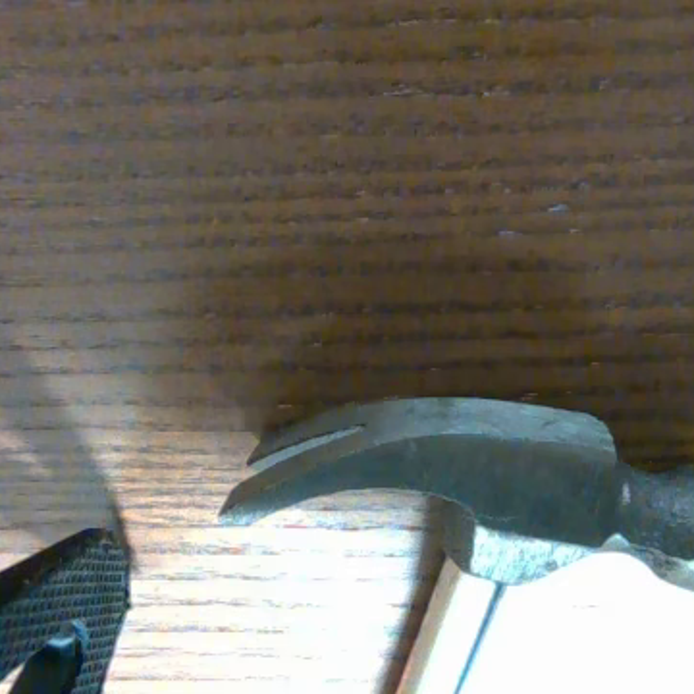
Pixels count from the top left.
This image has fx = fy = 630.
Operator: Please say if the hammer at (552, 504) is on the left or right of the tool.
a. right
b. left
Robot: a.
